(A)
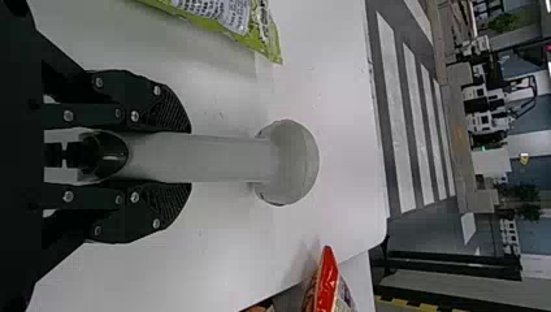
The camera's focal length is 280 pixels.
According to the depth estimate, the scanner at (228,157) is 0.2 m from the camera.
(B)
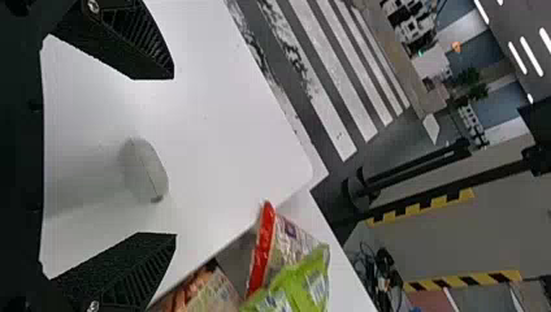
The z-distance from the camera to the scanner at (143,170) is 0.3 m.
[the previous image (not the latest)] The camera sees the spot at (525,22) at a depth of 11.4 m.
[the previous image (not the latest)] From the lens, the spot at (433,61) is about 5.5 m away.
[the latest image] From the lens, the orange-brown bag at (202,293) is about 0.3 m away.
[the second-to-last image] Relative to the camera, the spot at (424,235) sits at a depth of 3.4 m.
